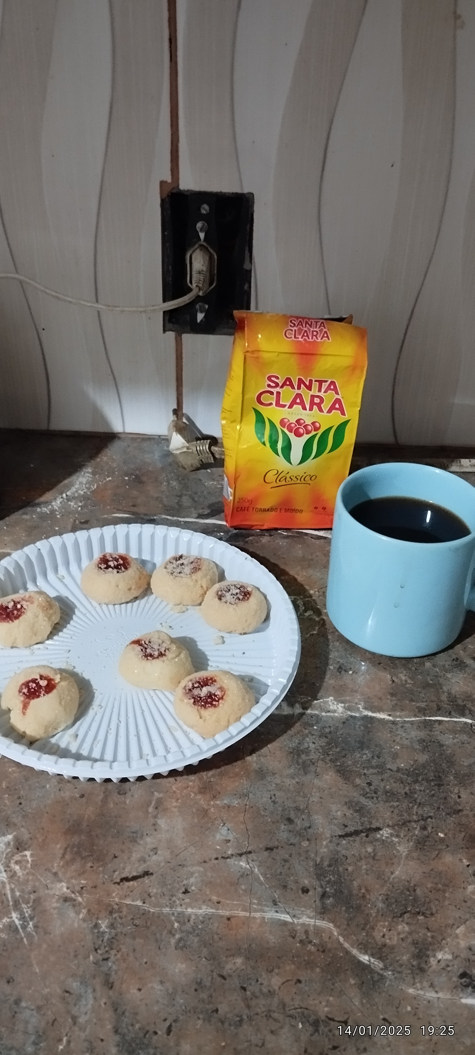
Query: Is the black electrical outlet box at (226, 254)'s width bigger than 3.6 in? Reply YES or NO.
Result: NO.
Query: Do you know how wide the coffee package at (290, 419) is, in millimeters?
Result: 93 mm, roughly.
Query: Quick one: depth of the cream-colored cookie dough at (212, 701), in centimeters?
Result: Looks like 55.6 cm.
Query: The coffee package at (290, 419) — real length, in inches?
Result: around 5.8 in
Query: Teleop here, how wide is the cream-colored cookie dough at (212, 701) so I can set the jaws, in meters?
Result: That'd be about 0.046 m.
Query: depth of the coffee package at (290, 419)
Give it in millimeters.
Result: Its depth is about 670 mm.
